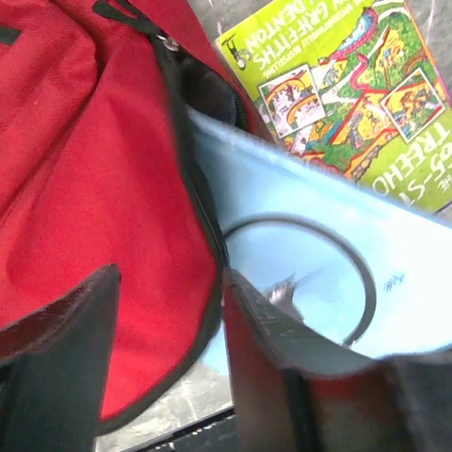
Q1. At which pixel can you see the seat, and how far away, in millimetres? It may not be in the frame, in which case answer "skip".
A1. skip

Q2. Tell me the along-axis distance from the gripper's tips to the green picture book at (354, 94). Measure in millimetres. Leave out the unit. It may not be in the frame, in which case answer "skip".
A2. 174

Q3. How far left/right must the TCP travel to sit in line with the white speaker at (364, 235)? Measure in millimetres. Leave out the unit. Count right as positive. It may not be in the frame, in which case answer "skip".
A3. skip

